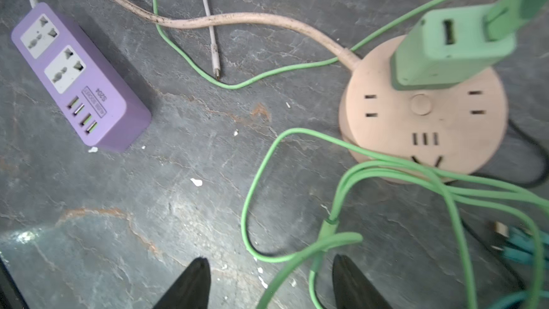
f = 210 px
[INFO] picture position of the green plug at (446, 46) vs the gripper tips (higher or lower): higher
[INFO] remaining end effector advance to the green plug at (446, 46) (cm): 5
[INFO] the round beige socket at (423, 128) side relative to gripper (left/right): right
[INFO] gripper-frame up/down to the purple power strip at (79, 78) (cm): 5 up
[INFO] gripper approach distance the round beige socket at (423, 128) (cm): 7
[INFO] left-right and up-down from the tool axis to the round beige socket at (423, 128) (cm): 11 right, 3 up
